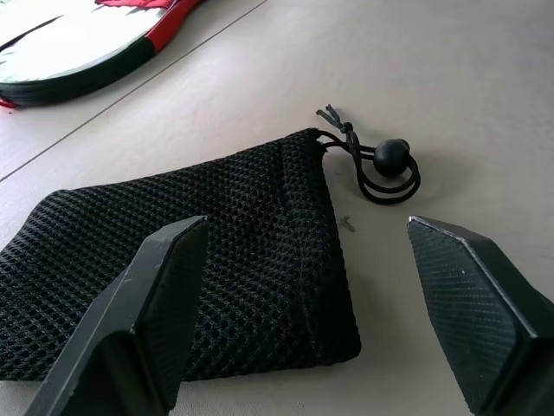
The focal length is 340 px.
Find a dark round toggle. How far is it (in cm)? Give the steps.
Location: (391, 159)
Edge pixels: (390, 177), (392, 140)
Span in the image = √((392 - 390)² + (177 - 140)²) = 37 px
Physical span ≈ 1.7 cm
Distance from the camera = focal length × physical span / span in the image = 340 × 1.7 / 37 = 15.6 cm
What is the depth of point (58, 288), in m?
0.140
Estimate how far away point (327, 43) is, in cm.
26.1
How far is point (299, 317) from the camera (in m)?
0.113
